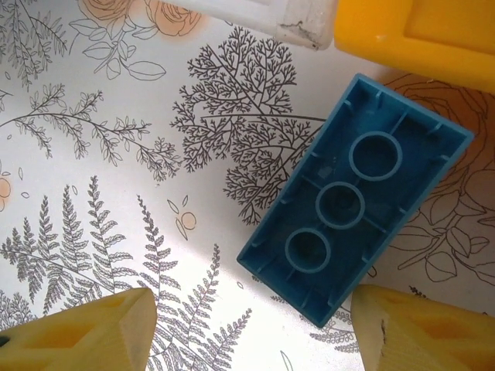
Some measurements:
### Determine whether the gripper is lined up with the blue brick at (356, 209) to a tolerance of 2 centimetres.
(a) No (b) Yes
(a)

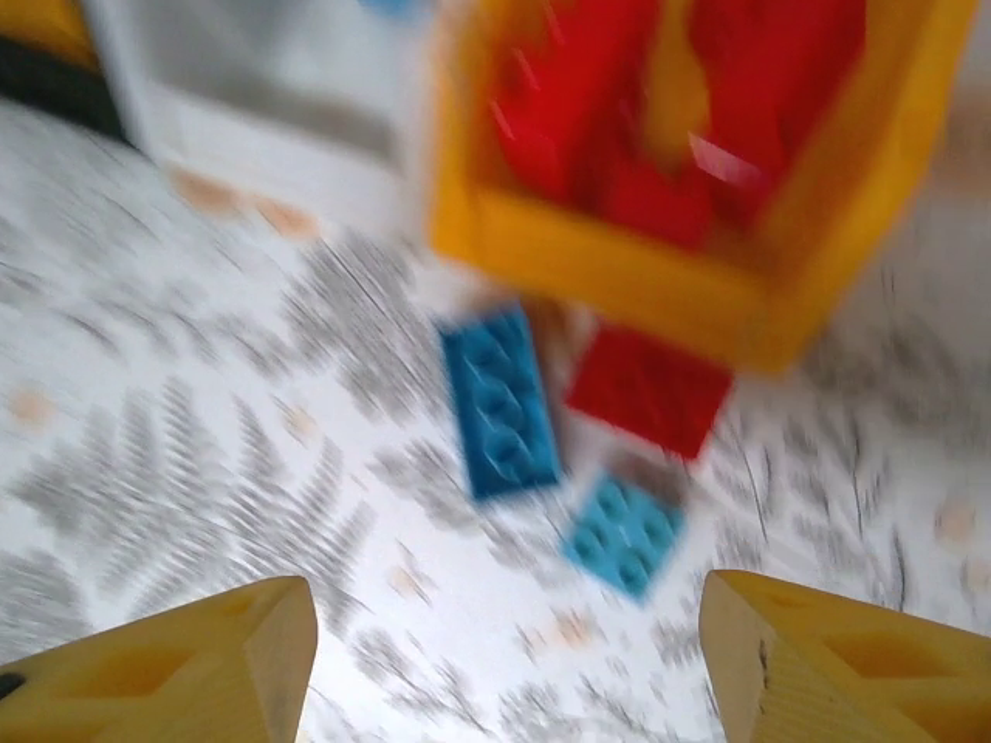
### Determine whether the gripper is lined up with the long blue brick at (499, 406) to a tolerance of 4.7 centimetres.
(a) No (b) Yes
(b)

